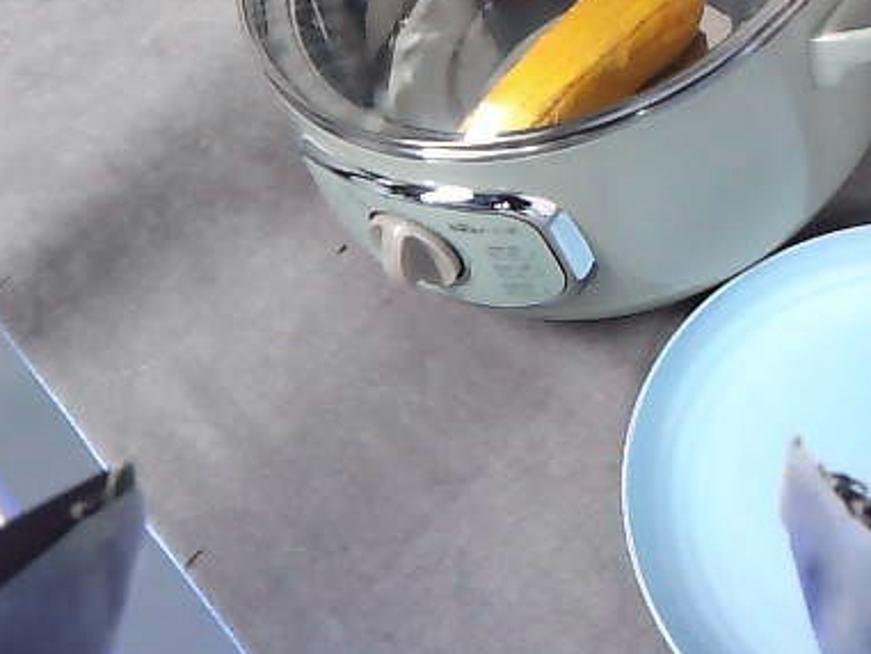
<question>To grab the round knob, do I steer left or right?</question>
<answer>left</answer>
<question>Report fingertip-to-corn range. (Unit: millimeters)</question>
<answer>304</answer>
<question>Forward distance along the gripper's pointing direction, fingertips to the round knob? (Unit: millimeters)</question>
<answer>244</answer>
